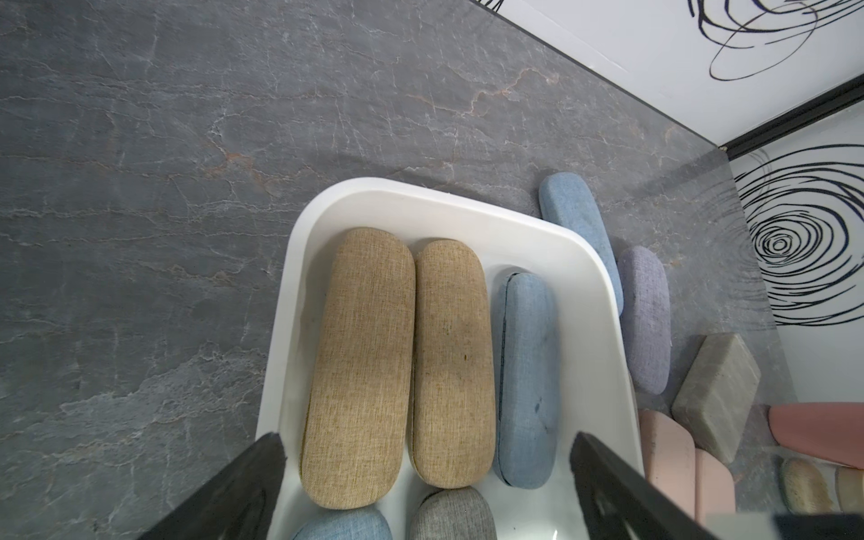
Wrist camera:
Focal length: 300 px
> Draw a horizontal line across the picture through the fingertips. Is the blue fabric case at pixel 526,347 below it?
No
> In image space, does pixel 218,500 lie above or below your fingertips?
Below
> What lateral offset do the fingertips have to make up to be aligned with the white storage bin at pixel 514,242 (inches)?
Right: 2.7 inches
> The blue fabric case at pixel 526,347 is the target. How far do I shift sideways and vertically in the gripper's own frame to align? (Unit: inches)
Right: 3.0 inches; down: 2.8 inches
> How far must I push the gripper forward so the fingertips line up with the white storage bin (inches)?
6.5 inches
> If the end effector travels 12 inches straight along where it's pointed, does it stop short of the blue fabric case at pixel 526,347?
No
